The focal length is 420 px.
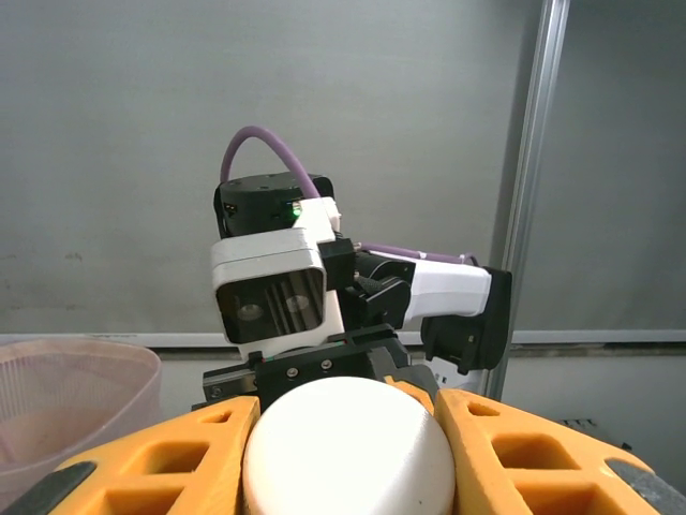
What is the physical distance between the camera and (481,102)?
2.550ft

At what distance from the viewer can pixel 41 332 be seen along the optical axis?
2.611 ft

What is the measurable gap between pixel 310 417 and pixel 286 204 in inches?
6.58

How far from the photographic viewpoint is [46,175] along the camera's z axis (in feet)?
2.374

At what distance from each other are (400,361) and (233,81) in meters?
0.669

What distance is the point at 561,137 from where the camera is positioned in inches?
32.31

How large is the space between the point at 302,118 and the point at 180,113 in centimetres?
21.0

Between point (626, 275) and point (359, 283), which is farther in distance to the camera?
point (626, 275)

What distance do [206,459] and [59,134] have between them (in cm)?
82.2

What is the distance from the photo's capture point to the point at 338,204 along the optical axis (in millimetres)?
798

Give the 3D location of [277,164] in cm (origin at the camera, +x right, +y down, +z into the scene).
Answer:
(-11.0, -16.7, 76.0)

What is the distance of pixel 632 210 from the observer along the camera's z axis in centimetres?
88.7

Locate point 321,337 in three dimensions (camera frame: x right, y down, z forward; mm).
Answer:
(-9, 40, 211)

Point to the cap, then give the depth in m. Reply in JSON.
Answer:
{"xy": [346, 451], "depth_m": 0.072}

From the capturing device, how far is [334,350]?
194 millimetres

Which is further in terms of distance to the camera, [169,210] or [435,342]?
[169,210]

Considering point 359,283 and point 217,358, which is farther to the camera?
point 217,358

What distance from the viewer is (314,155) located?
770mm
